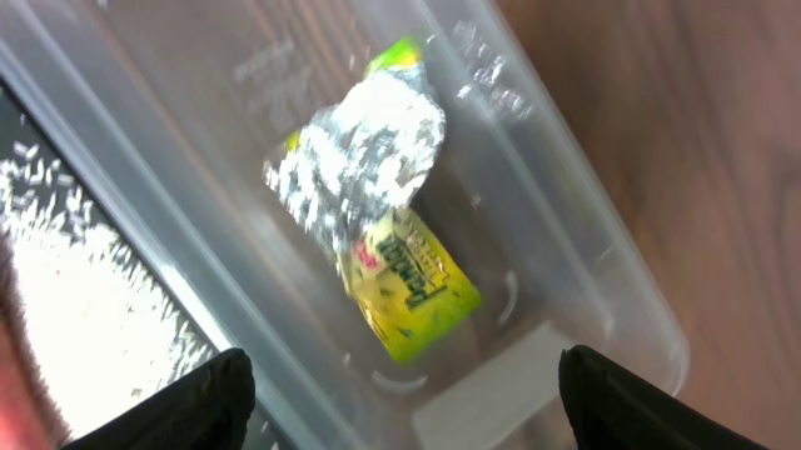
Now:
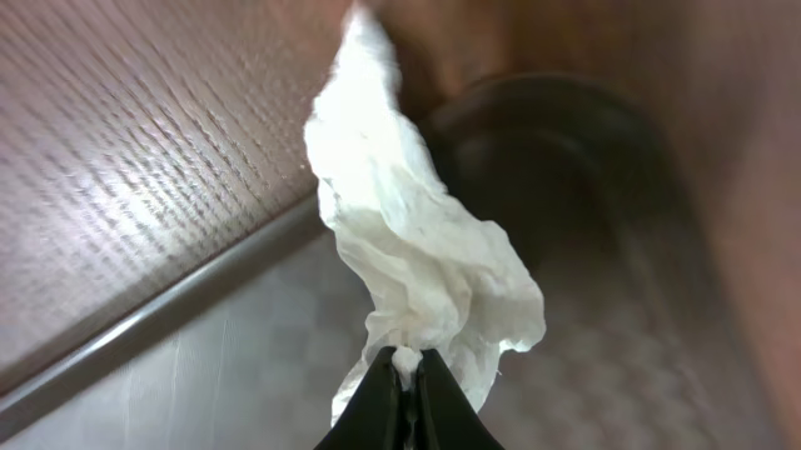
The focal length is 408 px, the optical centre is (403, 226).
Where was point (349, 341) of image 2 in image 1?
out of view
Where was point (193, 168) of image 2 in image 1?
out of view
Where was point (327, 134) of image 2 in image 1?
out of view
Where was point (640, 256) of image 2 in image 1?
out of view
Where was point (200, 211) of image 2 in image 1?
out of view
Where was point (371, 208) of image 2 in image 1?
out of view
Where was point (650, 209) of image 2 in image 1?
out of view
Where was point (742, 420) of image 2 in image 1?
out of view
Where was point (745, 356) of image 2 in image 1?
out of view
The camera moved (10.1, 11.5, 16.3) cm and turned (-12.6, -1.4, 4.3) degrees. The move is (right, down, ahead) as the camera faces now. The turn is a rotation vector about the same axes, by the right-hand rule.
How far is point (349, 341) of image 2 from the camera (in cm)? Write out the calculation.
Same point in image 1: out of view, so can't triangulate
Estimated depth ≈ 13.1 cm
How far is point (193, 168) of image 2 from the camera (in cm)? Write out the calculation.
Same point in image 1: out of view, so can't triangulate
Estimated depth ≈ 11.1 cm
